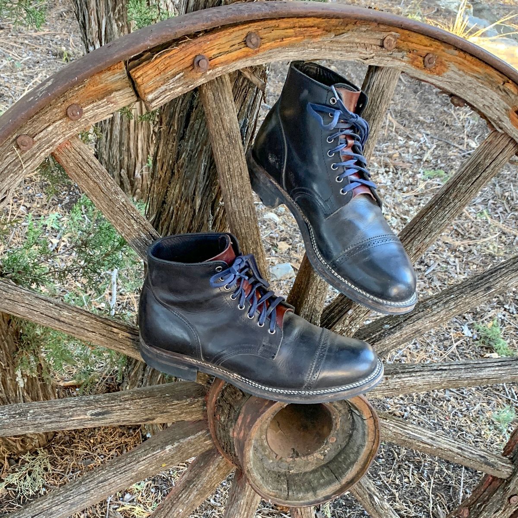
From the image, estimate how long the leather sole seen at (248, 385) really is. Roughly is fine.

288 mm.

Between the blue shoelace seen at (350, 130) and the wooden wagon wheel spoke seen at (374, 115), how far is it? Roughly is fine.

91 mm.

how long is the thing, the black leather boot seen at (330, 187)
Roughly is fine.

327 mm.

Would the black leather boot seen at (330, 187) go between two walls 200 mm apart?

Yep.

